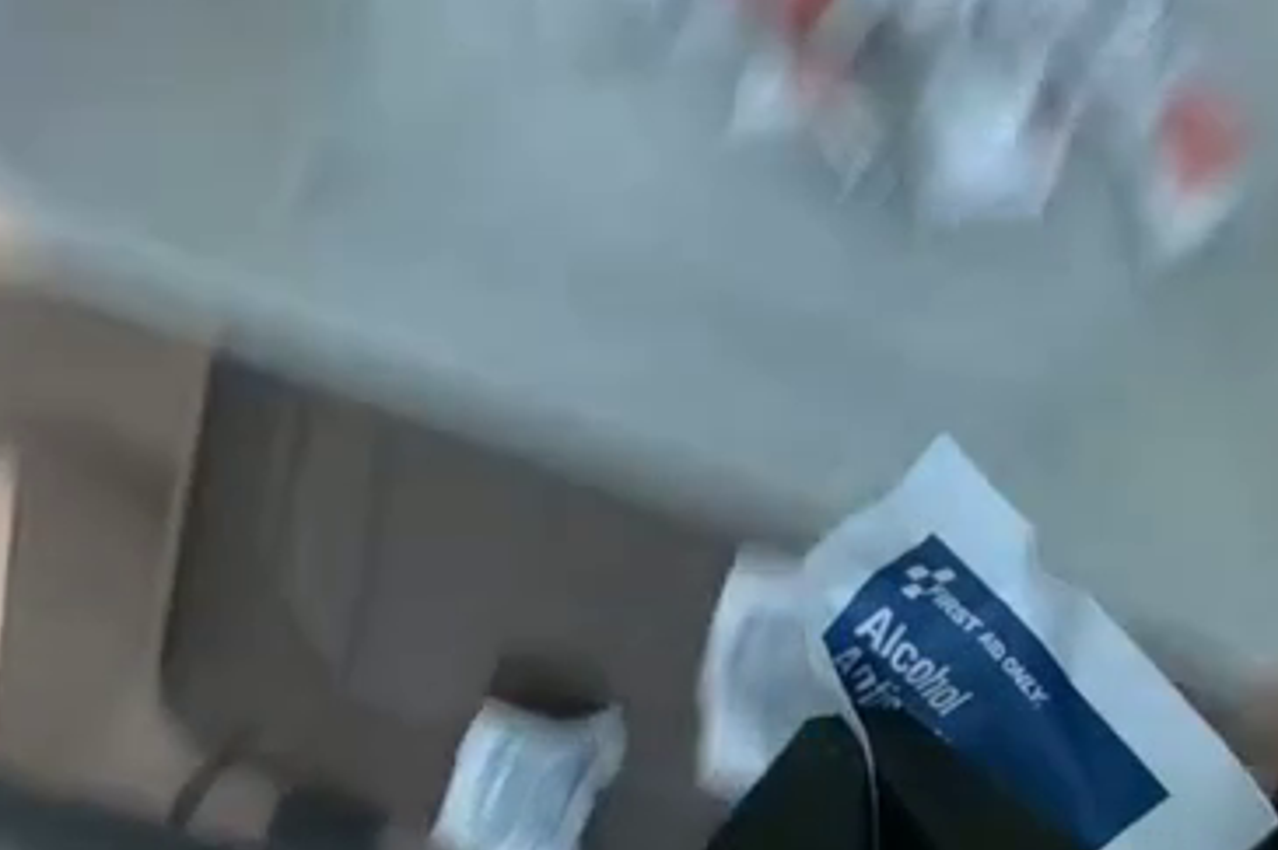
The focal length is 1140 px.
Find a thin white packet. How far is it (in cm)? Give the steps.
Location: (537, 764)
Edges: (453, 774), (590, 816)
Size in pixels = √((590 - 453)² + (816 - 774)²) = 143 px
Real size ≈ 3.2 cm
Distance from the camera = focal length · real size / size in pixels = 1140 · 3.2 / 143 = 25.5 cm
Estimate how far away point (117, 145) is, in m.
0.156
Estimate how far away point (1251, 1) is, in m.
0.191
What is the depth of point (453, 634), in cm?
24.3
